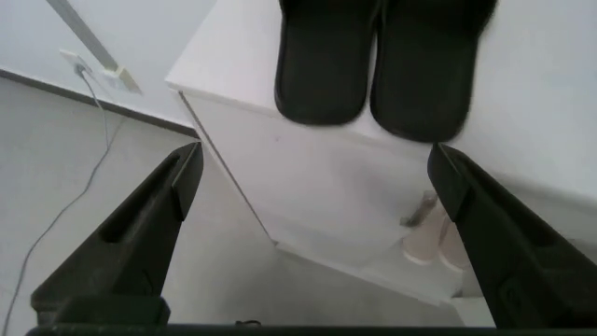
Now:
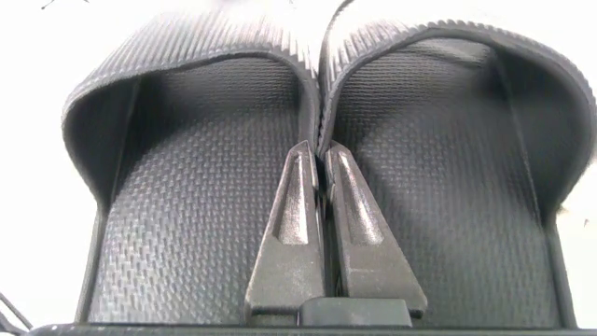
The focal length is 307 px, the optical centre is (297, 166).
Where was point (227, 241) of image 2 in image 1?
out of view
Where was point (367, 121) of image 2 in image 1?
out of view
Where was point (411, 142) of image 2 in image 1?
out of view
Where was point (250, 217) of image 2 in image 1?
out of view
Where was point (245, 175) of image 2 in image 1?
out of view
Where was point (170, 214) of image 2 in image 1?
out of view
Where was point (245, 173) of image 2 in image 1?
out of view
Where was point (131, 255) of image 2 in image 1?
out of view
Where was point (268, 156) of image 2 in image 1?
out of view
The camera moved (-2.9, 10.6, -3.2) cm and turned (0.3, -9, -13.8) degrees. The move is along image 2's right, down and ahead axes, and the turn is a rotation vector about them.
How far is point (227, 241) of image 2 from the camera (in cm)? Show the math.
In image 1: out of view, so can't triangulate
Depth by eye ≈ 11.5 cm
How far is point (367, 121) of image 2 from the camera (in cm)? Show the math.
In image 1: out of view, so can't triangulate
Depth by eye ≈ 13.6 cm
